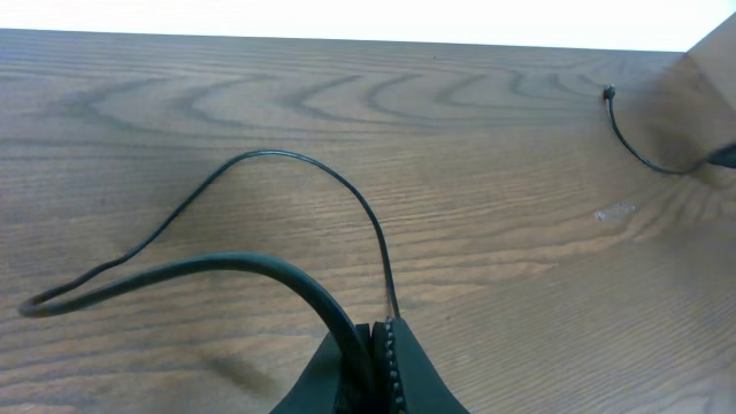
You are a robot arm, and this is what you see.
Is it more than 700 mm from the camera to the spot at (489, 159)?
No.
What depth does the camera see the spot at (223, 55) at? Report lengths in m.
0.415 m.
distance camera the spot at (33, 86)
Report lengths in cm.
33.3 cm.
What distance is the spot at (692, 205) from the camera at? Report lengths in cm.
55.6 cm.
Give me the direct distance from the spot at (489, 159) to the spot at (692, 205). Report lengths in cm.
35.2 cm.
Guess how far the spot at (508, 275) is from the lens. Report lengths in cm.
39.6 cm.
